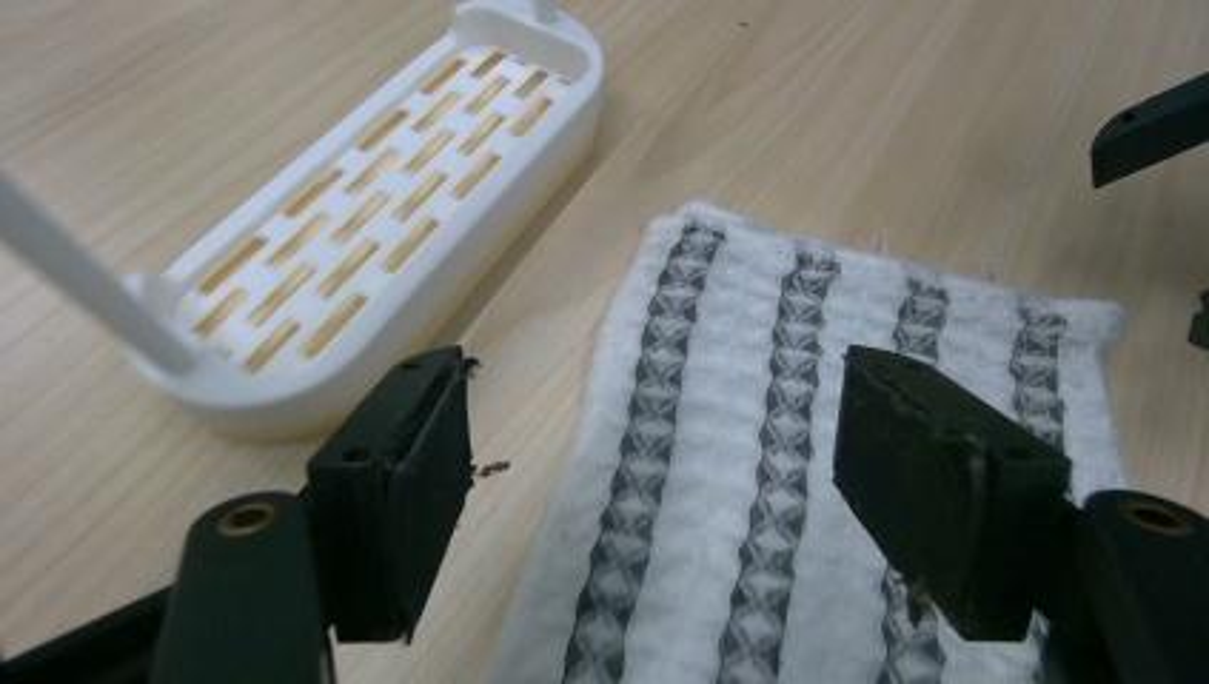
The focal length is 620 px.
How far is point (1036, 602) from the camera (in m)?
0.067
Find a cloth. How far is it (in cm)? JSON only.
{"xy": [708, 577], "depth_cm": 14.5}
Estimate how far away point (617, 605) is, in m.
0.139
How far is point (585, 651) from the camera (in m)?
0.135
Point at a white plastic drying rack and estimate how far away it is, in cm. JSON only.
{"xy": [320, 283], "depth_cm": 16.5}
